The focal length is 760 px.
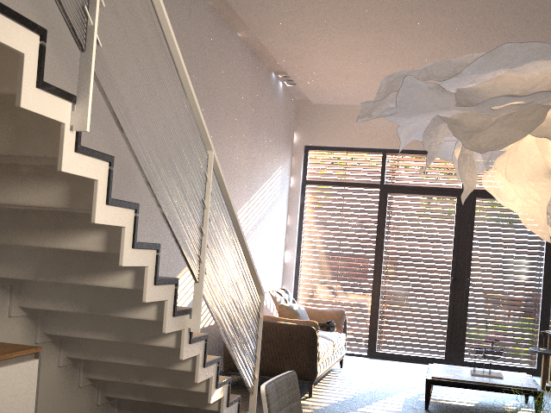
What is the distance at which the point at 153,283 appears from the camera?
11.8ft

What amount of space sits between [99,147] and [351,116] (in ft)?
20.4

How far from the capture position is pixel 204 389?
471 centimetres

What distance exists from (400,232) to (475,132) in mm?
8838

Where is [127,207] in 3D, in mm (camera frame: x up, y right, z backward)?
(-4, -633, -3250)

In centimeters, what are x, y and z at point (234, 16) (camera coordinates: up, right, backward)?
(179, -39, -730)

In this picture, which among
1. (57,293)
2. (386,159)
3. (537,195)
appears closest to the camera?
(537,195)

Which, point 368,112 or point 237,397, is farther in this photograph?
point 237,397

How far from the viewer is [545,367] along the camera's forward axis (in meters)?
8.88

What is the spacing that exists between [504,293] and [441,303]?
83 centimetres

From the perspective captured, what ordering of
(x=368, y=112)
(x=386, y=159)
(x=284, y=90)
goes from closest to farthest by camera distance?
(x=368, y=112) < (x=284, y=90) < (x=386, y=159)

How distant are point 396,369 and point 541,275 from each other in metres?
2.37

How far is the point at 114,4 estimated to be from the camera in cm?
293

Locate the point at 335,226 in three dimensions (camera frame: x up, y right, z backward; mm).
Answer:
(-284, 854, -10838)

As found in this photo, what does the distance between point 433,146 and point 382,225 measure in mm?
8548

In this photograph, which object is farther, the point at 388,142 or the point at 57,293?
the point at 388,142

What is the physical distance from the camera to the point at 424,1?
612cm

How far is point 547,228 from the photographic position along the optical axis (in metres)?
2.02

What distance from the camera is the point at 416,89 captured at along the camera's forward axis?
6.45ft

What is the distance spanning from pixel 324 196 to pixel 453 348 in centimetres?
275

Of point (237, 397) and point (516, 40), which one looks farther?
point (516, 40)

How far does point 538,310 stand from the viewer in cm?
1016

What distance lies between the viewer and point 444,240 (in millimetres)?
10496
